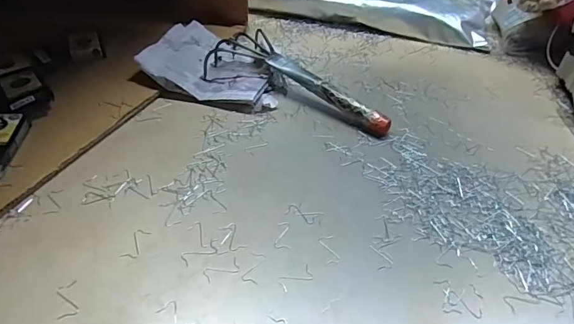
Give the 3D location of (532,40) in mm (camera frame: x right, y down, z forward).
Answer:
(447, -221, 741)

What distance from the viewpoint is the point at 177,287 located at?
0.398 m

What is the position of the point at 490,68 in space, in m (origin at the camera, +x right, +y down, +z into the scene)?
(0.359, -0.164, 0.718)

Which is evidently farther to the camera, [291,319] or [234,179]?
[234,179]

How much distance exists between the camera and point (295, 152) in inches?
21.32

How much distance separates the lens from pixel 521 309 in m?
0.388

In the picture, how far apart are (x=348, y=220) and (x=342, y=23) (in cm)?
49.4

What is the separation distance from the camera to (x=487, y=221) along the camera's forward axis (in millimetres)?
466

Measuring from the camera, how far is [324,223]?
0.460 m

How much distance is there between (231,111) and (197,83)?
82mm

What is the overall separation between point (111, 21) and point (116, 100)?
0.221m

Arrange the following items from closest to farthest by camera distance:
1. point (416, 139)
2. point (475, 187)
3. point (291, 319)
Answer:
point (291, 319) → point (475, 187) → point (416, 139)

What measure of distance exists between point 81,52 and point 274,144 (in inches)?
14.00

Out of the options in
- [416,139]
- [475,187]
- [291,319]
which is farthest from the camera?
[416,139]

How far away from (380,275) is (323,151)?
7.49 inches

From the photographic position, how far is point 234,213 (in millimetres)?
467

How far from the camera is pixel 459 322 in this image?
0.378 metres

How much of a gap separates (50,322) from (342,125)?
0.412 m

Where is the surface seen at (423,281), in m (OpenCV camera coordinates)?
(0.138, 0.120, 0.409)

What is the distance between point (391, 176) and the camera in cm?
51.7

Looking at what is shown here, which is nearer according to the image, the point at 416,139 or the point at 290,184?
the point at 290,184

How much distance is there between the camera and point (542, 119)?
0.617 meters
